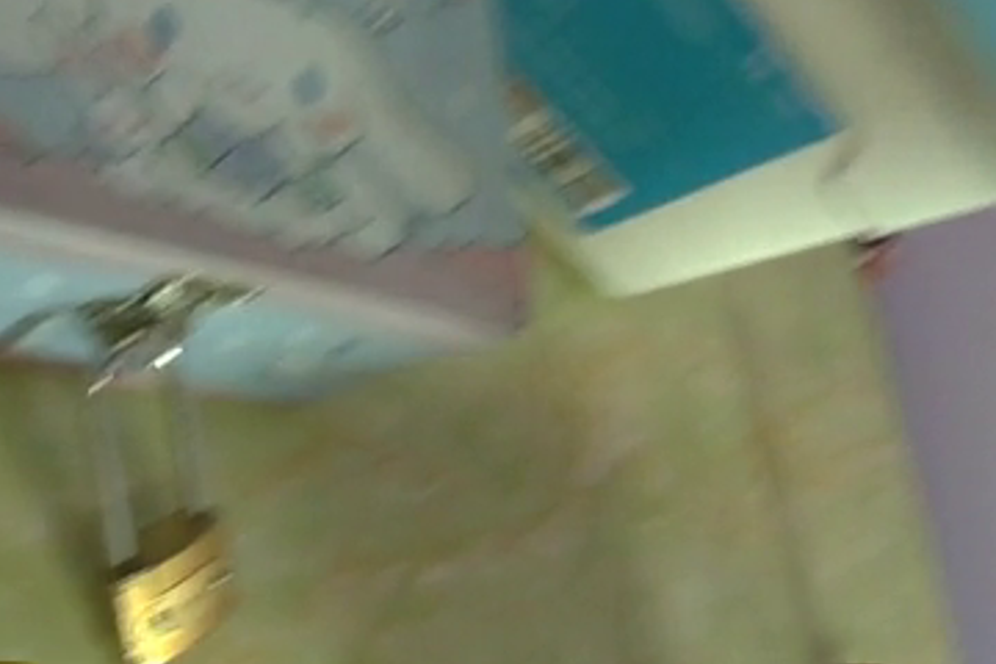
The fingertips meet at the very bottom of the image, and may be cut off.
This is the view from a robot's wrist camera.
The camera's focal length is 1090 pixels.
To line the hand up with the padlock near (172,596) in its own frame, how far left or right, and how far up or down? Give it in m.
It's 0.054 meters to the left and 0.092 meters down.
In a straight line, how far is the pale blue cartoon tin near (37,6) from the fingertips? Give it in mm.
About 134 millimeters straight-line.
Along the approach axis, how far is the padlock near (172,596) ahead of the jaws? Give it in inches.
4.0 inches ahead.
